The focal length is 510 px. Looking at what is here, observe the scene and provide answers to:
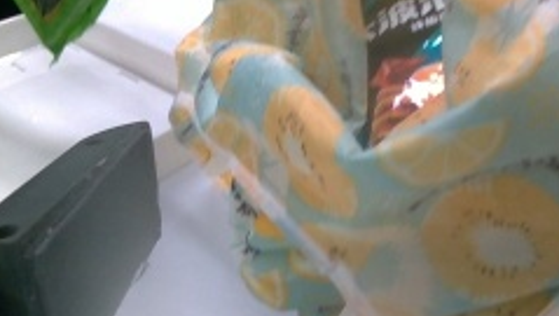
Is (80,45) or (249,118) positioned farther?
(80,45)

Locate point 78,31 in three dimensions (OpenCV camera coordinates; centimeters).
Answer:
(-12.2, -7.8, 32.1)

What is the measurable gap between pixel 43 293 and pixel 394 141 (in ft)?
0.34

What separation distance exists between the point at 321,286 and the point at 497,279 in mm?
69

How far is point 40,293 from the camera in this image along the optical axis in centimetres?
6.6

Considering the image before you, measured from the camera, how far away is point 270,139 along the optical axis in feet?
0.59

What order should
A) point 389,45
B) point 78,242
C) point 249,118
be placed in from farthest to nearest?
point 389,45
point 249,118
point 78,242

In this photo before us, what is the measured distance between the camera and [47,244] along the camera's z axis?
66 mm

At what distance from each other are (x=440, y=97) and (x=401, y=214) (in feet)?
0.20

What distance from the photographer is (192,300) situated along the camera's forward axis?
10.88 inches

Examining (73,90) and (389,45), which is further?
(73,90)

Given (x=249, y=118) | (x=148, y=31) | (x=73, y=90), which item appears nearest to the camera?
(x=249, y=118)

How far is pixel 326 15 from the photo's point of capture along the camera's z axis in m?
0.23

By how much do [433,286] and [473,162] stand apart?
0.155 ft

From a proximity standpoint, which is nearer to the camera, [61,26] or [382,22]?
[382,22]

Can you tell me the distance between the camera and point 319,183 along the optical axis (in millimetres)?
163

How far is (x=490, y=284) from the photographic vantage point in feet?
0.53

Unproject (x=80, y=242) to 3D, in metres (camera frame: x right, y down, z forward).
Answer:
(-0.026, 0.011, 0.073)

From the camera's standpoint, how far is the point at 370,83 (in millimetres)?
231

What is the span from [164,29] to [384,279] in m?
0.47

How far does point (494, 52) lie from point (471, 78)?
0.01 meters

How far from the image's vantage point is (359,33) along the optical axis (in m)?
0.23

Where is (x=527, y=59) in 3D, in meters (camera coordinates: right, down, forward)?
(0.069, -0.027, 0.132)
